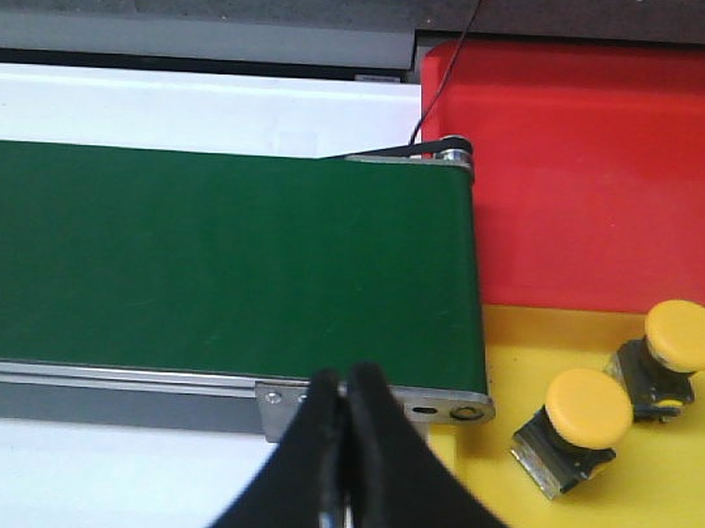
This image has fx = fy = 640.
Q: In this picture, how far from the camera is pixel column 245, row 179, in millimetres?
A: 387 mm.
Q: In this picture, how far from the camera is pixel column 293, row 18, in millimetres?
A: 505 mm.
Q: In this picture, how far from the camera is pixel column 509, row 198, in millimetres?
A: 471 mm.
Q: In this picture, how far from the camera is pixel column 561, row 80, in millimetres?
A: 532 mm.
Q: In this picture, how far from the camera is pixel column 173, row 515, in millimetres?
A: 342 mm.
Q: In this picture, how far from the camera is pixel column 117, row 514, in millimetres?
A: 342 mm.
